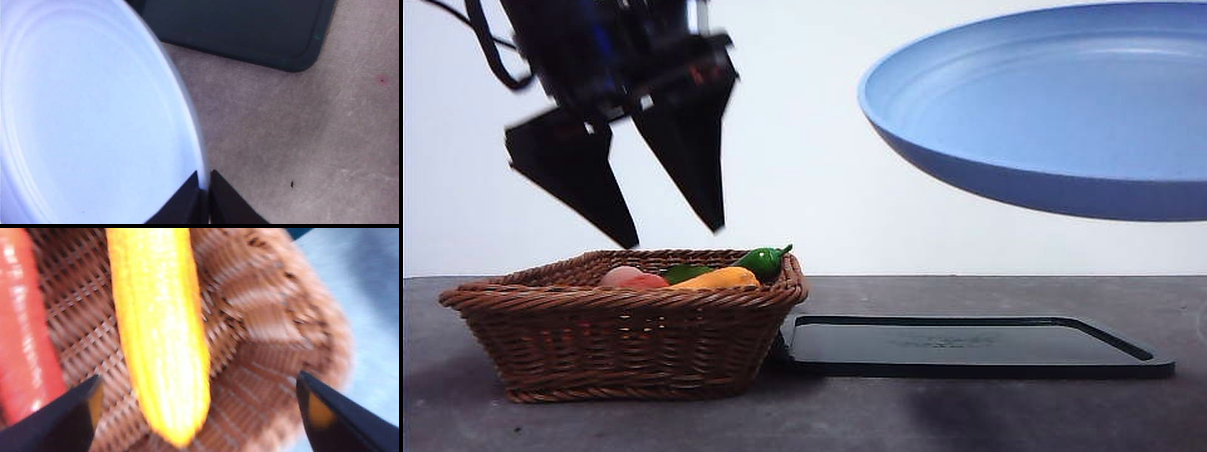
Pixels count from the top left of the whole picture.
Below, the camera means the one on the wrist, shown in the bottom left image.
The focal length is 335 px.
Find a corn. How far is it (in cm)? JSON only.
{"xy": [156, 308], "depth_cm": 16.3}
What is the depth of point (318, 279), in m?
0.173
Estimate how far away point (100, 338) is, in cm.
20.0
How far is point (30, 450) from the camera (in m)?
0.079
